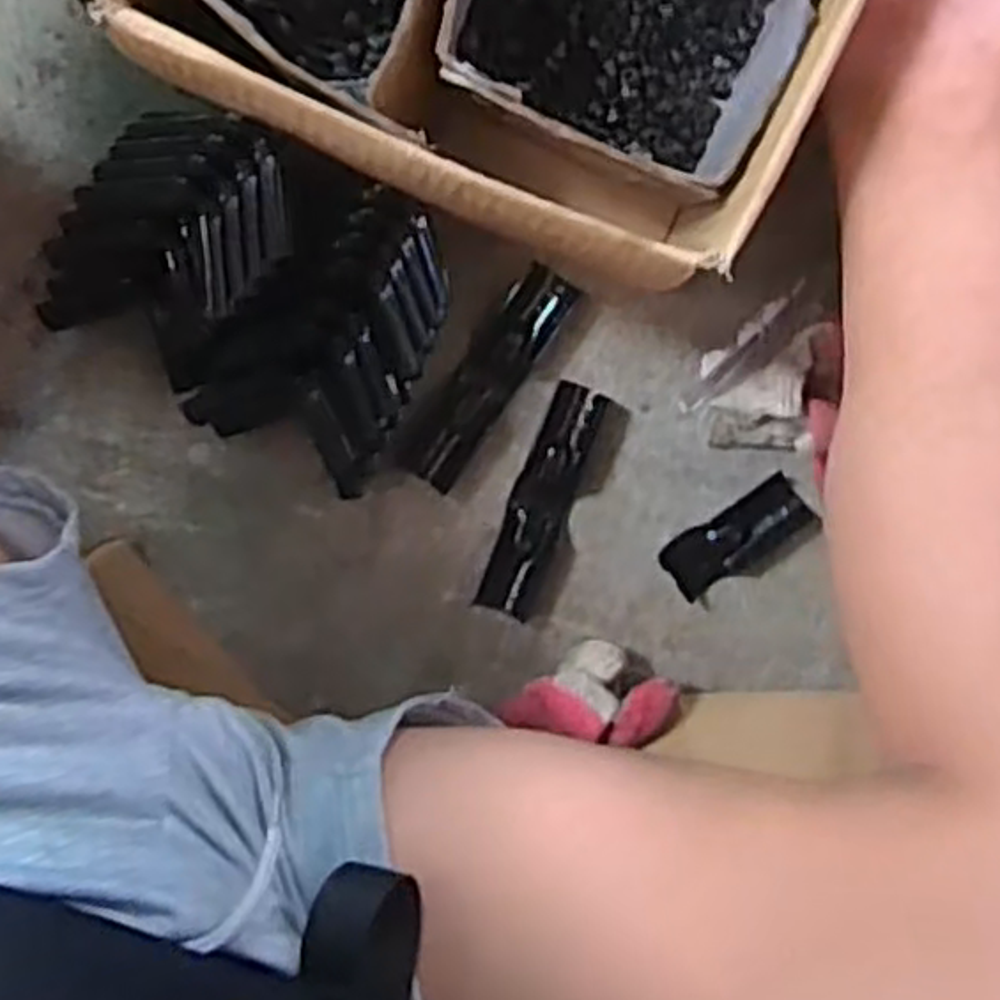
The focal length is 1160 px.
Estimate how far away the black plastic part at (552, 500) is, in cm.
62.2
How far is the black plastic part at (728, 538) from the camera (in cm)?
62.6
